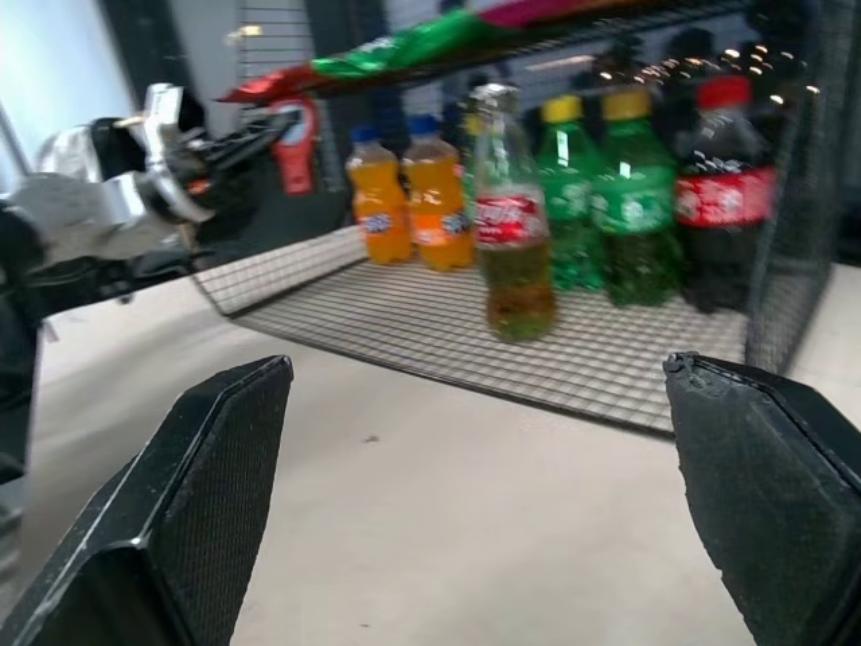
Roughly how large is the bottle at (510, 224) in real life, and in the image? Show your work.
Physical size ≈ 17.5 cm
Edges: (498, 84), (521, 339)
Size in the image = sqrt((521 - 498)^2 + (339 - 84)^2) = 256 px
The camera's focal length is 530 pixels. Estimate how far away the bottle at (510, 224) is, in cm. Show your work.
Distance = focal length * physical size / size in the image = 530 * 17.5 / 256 = 36.2 cm
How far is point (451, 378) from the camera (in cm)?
36.5
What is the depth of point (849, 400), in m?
0.269
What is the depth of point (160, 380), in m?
0.441
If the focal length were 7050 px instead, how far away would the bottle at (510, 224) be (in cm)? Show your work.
Distance = focal length * physical size / size in the image = 7050 * 17.5 / 256 = 481.9 cm
